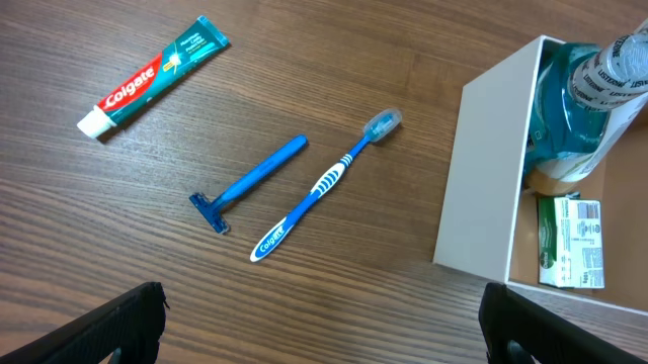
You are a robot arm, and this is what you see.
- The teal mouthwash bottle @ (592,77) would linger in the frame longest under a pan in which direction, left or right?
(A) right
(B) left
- A
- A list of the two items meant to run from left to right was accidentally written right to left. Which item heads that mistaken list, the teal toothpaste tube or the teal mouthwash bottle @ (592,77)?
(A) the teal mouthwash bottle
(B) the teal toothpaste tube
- A
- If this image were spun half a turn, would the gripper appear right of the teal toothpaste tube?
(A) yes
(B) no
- B
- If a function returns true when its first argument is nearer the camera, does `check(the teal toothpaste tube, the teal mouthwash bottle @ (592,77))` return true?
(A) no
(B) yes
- A
